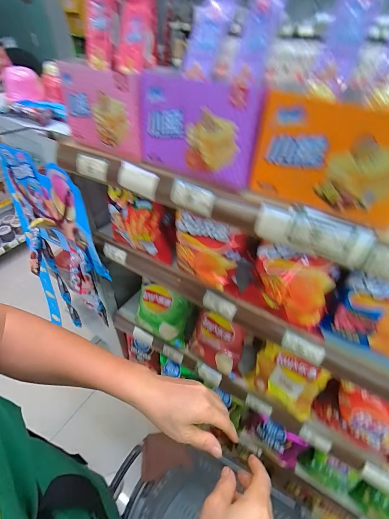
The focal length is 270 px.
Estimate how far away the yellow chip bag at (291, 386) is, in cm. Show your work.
Edges: (257, 353), (323, 389)
Real size ~ 16.2 cm
Apparent size = sqrt((323 - 257)**2 + (389 - 353)**2) = 75 px
Depth = focal length * real size / apparent size = 270 * 16.2 / 75 = 58.3 cm
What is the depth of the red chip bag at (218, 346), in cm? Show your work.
Edges: (192, 333), (242, 350)
Real size ~ 12.4 cm
Apparent size = sqrt((242 - 192)**2 + (350 - 333)**2) = 53 px
Depth = focal length * real size / apparent size = 270 * 12.4 / 53 = 63.2 cm
